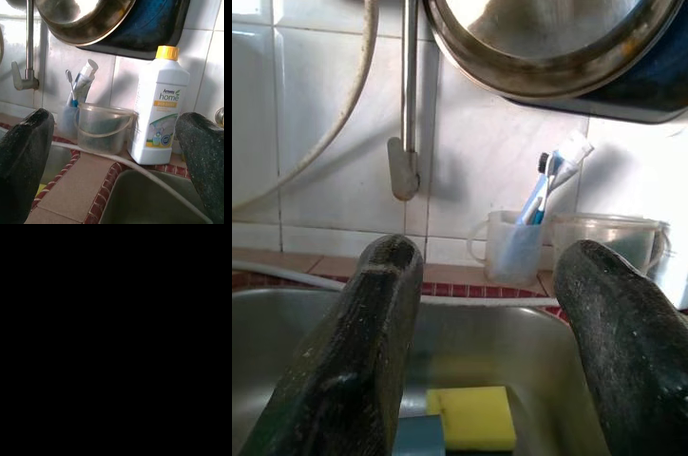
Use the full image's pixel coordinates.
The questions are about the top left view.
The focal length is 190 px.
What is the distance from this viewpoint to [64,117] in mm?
425

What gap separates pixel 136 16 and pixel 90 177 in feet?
1.008

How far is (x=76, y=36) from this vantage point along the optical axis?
15.58 inches

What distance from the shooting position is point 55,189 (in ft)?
0.867

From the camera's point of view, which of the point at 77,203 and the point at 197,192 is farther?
the point at 77,203

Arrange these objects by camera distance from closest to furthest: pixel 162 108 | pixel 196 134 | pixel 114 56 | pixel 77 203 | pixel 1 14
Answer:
pixel 196 134 → pixel 77 203 → pixel 162 108 → pixel 114 56 → pixel 1 14

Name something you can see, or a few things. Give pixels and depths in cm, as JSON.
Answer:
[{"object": "white bottle", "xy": [156, 105], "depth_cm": 34.0}]

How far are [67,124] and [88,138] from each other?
0.295 feet

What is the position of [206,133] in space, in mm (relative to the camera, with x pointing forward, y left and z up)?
(78, -38, -9)

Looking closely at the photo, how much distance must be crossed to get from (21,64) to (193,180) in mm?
527

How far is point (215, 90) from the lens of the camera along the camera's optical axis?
15.94 inches

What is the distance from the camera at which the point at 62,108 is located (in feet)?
1.392

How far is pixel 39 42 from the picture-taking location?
0.473m

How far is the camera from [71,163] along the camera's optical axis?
1.119 feet

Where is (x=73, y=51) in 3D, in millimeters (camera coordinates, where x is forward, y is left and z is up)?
(458, 96, 150)

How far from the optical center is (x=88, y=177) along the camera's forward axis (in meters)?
0.304

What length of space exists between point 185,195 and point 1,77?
0.551 m

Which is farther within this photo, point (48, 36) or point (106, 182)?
point (48, 36)
